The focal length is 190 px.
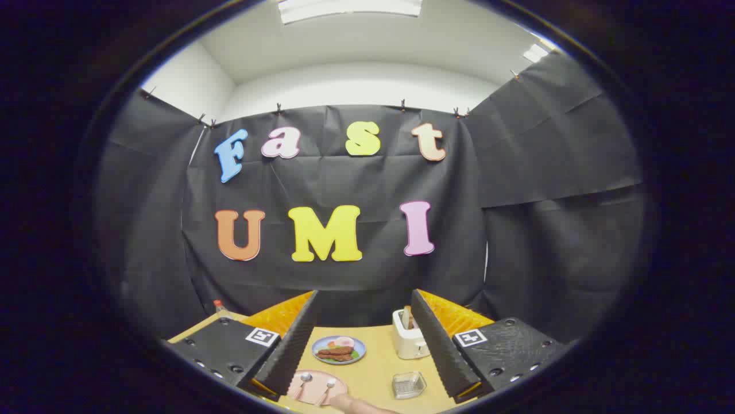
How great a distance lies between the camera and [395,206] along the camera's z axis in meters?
0.948

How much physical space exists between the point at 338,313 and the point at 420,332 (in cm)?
50.2

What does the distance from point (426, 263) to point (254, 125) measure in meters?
1.470

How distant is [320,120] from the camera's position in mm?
1005

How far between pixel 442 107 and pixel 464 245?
1.174 meters

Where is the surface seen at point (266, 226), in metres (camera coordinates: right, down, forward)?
(-0.542, 0.093, 0.829)

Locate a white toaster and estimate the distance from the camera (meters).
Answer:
(409, 336), 0.430 meters

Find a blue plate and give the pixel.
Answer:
(339, 349)

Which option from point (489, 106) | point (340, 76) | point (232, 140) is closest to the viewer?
point (489, 106)

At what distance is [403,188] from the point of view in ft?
3.203

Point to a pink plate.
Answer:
(313, 392)

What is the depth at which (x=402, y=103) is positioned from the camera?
1.133 metres

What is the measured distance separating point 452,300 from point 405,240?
0.504m

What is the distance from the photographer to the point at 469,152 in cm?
100.3

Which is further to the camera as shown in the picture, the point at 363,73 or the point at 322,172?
the point at 363,73

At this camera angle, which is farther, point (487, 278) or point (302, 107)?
point (302, 107)

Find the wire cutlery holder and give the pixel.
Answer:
(408, 384)

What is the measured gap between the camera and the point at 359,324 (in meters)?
0.787

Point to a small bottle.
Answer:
[218,307]

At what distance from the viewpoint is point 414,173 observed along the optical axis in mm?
1001

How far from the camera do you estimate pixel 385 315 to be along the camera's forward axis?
0.818 metres

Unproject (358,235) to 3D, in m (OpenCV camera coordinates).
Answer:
(-0.068, 0.136, 0.893)
